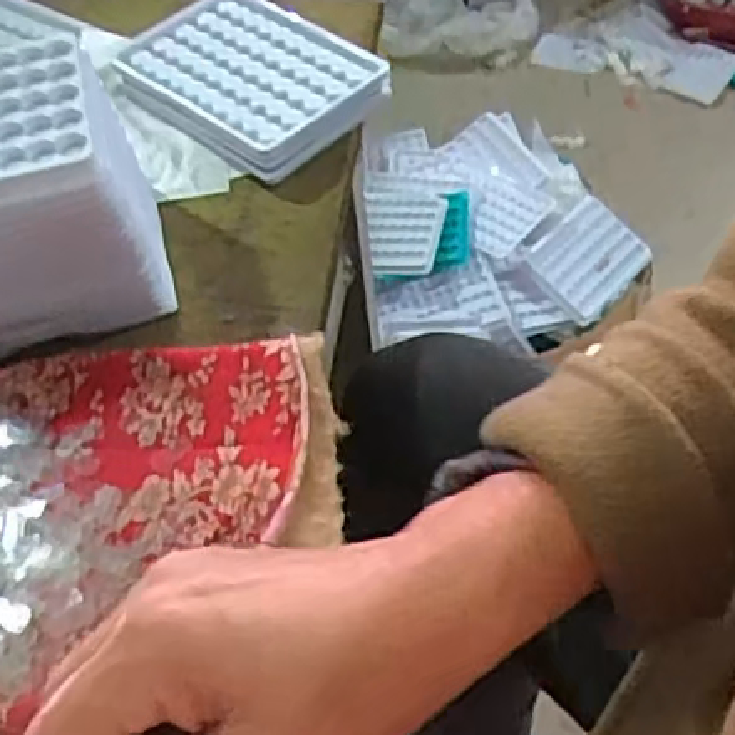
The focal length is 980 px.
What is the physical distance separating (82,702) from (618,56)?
64.29 inches

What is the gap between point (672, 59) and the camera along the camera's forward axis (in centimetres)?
164.7

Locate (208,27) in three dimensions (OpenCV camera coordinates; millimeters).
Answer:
(-89, -190, 548)

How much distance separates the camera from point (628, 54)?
65.85 inches

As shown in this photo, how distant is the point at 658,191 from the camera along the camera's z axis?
153.0 cm

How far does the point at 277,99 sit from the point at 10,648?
0.974 feet

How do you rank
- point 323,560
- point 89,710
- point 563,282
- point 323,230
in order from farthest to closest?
point 563,282 > point 323,230 > point 323,560 > point 89,710

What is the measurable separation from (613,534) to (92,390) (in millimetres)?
230

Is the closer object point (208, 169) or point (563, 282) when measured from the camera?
point (208, 169)

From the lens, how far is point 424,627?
25.9 centimetres

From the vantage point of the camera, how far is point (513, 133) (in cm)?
103.0

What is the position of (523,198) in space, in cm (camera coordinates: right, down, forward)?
(15.7, -17.1, 97.7)

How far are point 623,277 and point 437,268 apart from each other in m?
0.198

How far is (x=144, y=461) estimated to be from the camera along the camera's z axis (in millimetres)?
390

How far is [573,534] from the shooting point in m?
0.269

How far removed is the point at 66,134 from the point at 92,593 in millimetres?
175

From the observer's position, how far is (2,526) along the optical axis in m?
0.373

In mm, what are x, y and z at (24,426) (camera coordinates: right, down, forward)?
(-139, 24, 401)

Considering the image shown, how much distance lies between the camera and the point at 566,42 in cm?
170.8

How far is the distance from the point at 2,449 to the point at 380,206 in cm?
62.2

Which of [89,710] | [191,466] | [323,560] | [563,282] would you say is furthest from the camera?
[563,282]

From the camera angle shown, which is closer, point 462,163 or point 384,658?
point 384,658
